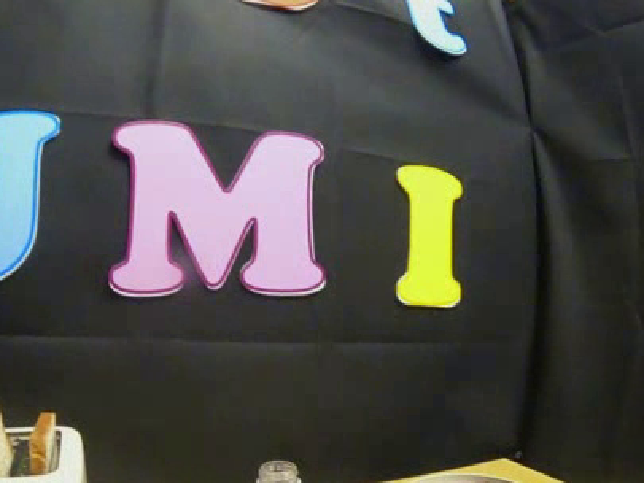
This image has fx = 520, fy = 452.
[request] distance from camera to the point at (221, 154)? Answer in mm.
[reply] About 782 millimetres.
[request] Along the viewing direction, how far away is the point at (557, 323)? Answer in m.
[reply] About 1.087 metres.
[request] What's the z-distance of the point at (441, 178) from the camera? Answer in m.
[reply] About 1.005 metres.
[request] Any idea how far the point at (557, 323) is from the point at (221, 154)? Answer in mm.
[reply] About 824 millimetres.
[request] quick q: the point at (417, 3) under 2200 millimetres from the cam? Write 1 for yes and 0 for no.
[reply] 1
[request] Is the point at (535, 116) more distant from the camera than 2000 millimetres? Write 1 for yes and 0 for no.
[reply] 0
